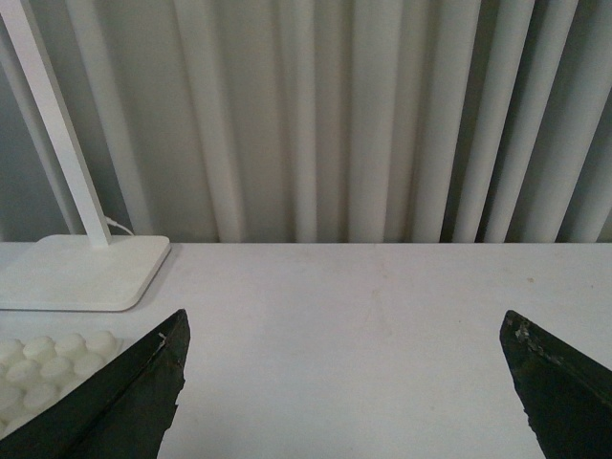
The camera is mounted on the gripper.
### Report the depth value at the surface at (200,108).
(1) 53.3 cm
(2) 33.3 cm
1

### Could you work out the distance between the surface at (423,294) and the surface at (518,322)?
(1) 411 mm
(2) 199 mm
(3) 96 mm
1

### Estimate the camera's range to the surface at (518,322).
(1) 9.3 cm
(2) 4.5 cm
1

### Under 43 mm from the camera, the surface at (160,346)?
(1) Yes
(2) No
2

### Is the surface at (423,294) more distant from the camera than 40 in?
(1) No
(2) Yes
1

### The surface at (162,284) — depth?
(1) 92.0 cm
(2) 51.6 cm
2

